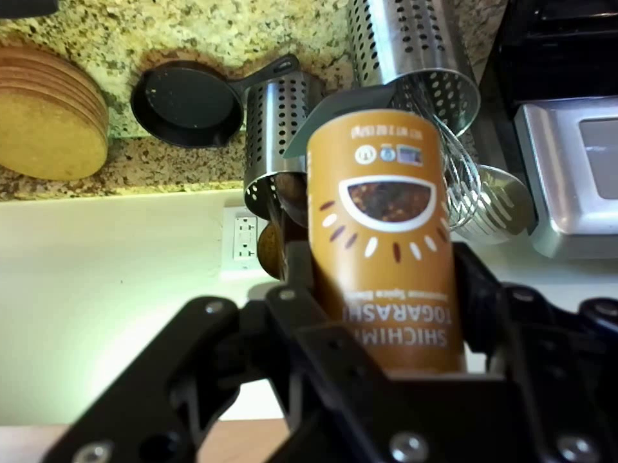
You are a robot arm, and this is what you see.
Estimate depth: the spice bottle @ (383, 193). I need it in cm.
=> about 14.5 centimeters
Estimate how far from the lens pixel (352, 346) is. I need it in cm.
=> about 9.6 centimeters
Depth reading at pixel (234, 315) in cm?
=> about 11.5 centimeters
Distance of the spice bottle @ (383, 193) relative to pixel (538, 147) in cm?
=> about 47.1 centimeters
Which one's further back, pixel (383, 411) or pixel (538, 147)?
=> pixel (538, 147)
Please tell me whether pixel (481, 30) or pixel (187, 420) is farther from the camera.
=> pixel (481, 30)
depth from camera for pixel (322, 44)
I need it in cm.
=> about 63.1 centimeters
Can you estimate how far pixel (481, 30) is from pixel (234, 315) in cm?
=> about 62.1 centimeters
